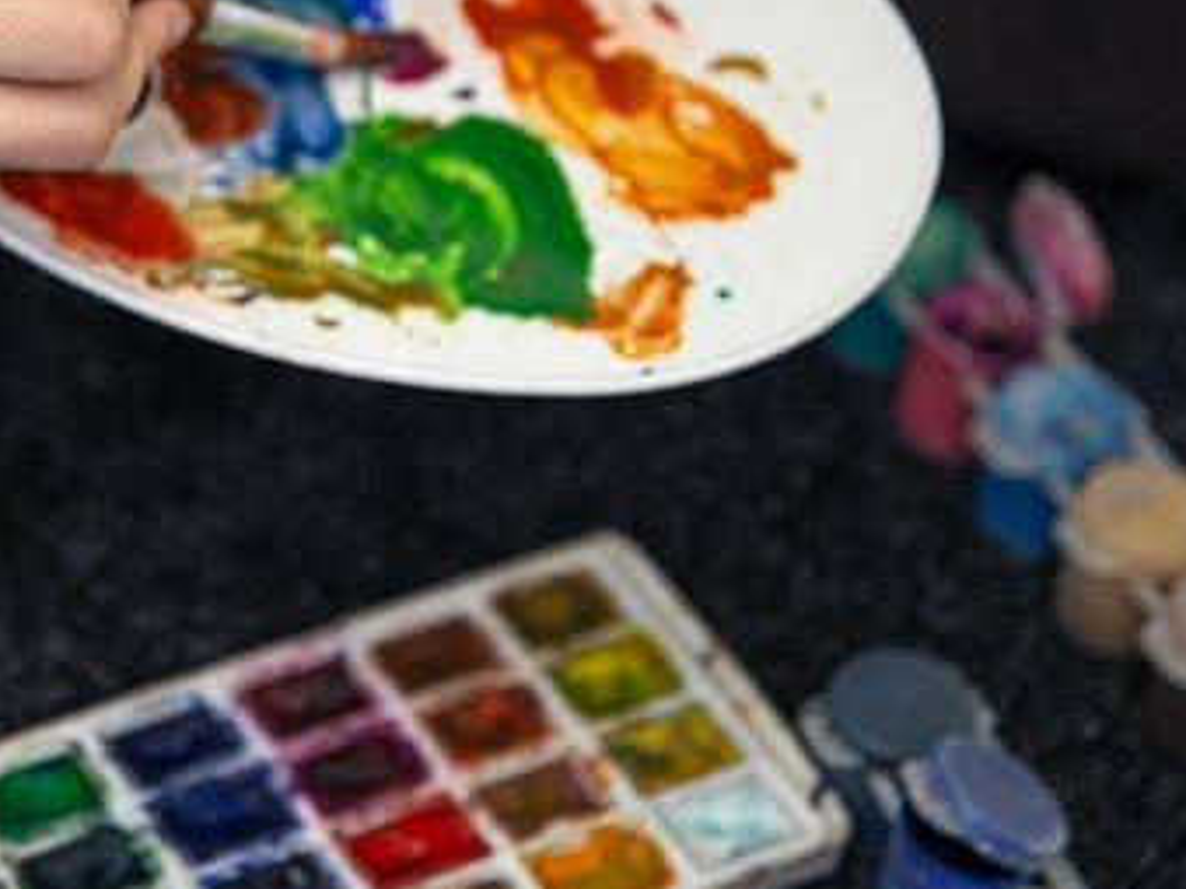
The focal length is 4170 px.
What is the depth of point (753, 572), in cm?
98.6
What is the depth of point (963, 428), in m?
1.008
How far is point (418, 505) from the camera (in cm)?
99.7
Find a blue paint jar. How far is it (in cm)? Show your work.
Position in the image: (1044, 446)
Edge pixels: (988, 537), (1093, 369)
Apparent size = sqrt((1093 - 988)^2 + (537 - 369)^2) = 198 px
Actual size: about 4.6 cm
Distance from the camera = focal length * actual size / apparent size = 4170 * 4.6 / 198 = 96.9 cm
